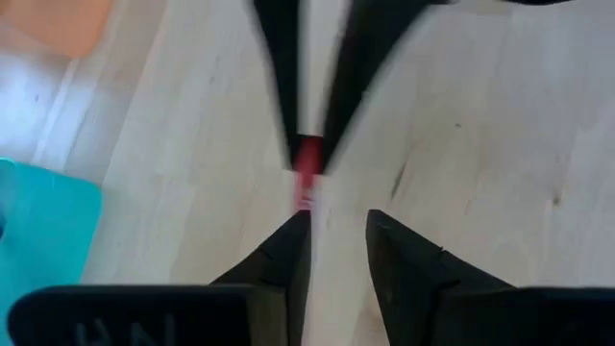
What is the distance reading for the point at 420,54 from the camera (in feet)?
0.707

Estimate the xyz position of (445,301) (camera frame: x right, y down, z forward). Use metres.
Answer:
(0.024, 0.022, 0.055)

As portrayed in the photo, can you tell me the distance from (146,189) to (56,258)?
0.080 metres

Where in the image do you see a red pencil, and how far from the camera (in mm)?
(307, 158), 121 mm

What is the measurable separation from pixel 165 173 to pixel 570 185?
0.915 feet

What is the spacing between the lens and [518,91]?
195 mm

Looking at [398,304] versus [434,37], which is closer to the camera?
[398,304]

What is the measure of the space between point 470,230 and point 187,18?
11.23 inches

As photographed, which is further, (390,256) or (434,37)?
(434,37)

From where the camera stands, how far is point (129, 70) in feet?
0.933

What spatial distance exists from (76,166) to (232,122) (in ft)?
0.519

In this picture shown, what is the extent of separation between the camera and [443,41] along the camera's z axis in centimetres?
21.3

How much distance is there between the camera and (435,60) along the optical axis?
212 millimetres

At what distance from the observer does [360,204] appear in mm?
208

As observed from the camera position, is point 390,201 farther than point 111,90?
No

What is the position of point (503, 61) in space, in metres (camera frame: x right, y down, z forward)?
(0.125, -0.075, 0.200)

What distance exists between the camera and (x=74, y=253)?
9.76 inches

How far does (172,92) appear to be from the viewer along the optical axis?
10.49 inches
